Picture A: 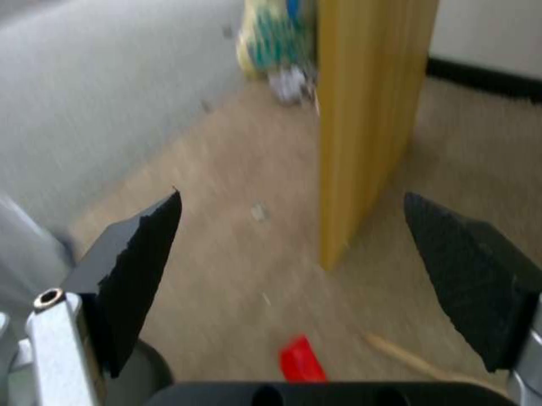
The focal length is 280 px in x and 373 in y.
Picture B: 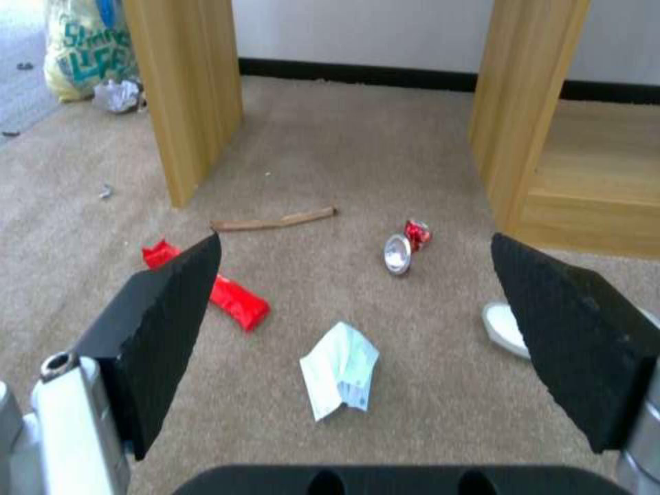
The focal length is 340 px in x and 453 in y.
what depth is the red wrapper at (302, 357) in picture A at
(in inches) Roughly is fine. Close to 17 inches.
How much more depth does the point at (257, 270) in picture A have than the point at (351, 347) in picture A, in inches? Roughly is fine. My estimate is 4 inches.
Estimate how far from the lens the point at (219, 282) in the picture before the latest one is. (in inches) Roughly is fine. It's 22 inches away.
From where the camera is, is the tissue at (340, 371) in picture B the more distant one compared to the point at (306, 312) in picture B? Nope
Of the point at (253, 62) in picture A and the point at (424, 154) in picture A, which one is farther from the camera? I'd go with the point at (253, 62) in picture A.
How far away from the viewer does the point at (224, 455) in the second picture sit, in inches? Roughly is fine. It's 16 inches away.
